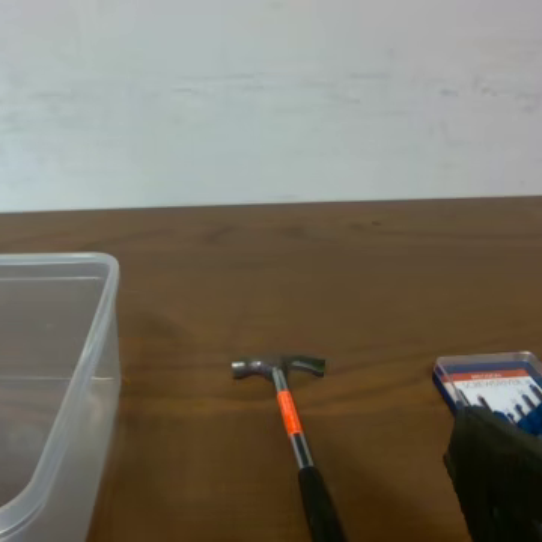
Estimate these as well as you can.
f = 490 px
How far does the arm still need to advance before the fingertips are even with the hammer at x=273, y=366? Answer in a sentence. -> It's 220 millimeters.
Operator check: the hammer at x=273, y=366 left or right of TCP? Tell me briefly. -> right
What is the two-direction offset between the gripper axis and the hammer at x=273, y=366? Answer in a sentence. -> Shift 43 millimeters to the right and 139 millimeters down.
